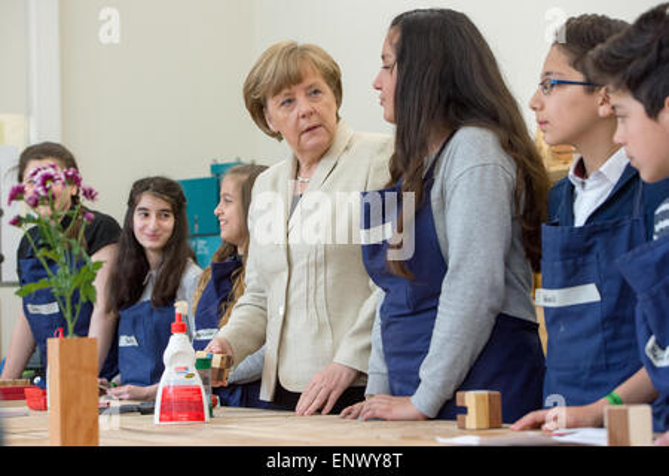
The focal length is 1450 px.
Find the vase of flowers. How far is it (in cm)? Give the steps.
Location: (69, 298)
Endpoints: (51, 164), (81, 444)
Apparent size = √((81 − 51)² + (444 − 164)²) = 282 px
Physical size ≈ 43.3 cm
Distance from the camera = focal length × physical size ÷ apparent size = 1450 × 43.3 ÷ 282 = 222.6 cm
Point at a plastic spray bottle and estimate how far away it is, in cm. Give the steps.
Location: (180, 380)
Endpoints: (179, 301), (182, 421)
Apparent size = √((182 − 179)² + (421 − 301)²) = 120 px
Physical size ≈ 23.2 cm
Distance from the camera = focal length × physical size ÷ apparent size = 1450 × 23.2 ÷ 120 = 280.3 cm
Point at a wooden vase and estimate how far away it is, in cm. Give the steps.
Location: (73, 391)
Endpoints: (72, 338), (75, 445)
Apparent size = √((75 − 72)² + (445 − 338)²) = 107 px
Physical size ≈ 16.1 cm
Distance from the camera = focal length × physical size ÷ apparent size = 1450 × 16.1 ÷ 107 = 218.2 cm
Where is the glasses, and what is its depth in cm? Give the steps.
Location: (556, 82)
Endpoints: (540, 85), (598, 85)
Apparent size = 598 − 540 = 58 px
Physical size ≈ 11.3 cm
Distance from the camera = focal length × physical size ÷ apparent size = 1450 × 11.3 ÷ 58 = 282.5 cm
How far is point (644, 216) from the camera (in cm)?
258.2
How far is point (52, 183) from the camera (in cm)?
225.4
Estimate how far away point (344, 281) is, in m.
3.309
